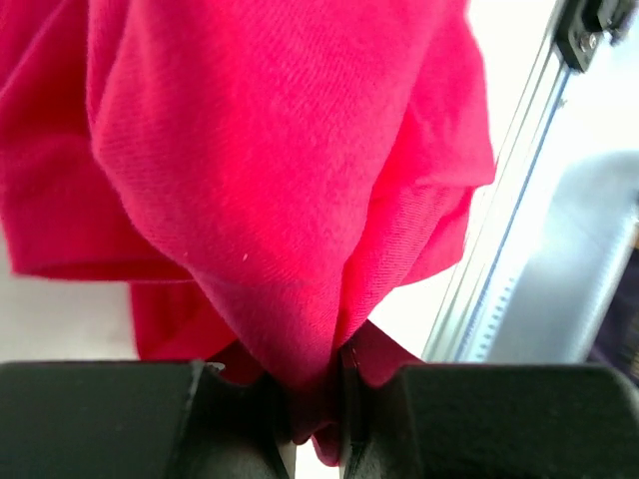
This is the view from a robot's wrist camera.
<question>What's the depth to the red shirt at (x=280, y=180)? Measure in metres. Round it. Just the number.</question>
<answer>0.07</answer>
<question>What's the depth to the spot at (x=578, y=270)? Measure in metres. Round it. Just the number.</question>
<answer>0.56</answer>
<question>What's the depth to the spot at (x=331, y=198)? Measure in metres. Round it. Just the number.</question>
<answer>0.08</answer>
<question>What's the depth to the spot at (x=32, y=40)? Measure in metres. Round it. Just the number.</question>
<answer>0.11</answer>
<question>What's the depth to the spot at (x=303, y=272)? Measure in metres. Round it. Just the number.</question>
<answer>0.07</answer>
<question>What's the depth to the spot at (x=12, y=172)? Measure in metres. Round it. Just the number.</question>
<answer>0.11</answer>
<question>how far the red shirt at (x=280, y=180) from the spot at (x=562, y=109)
Measure in metres. Round it. Just the number.</question>
<answer>0.39</answer>
